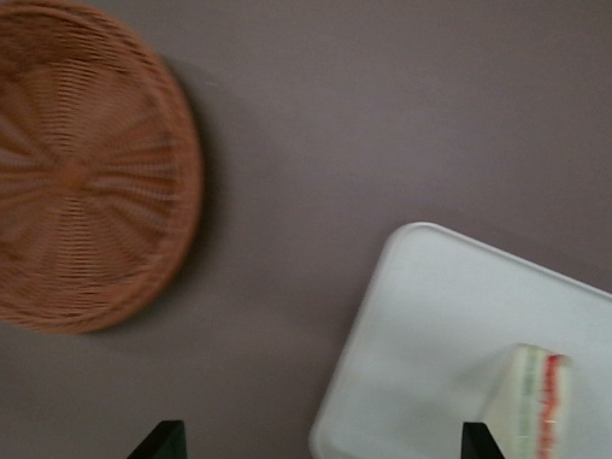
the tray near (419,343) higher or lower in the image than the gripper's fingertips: higher
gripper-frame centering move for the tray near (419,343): 0.069m right; 0.060m down
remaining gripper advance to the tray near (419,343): 0.283m
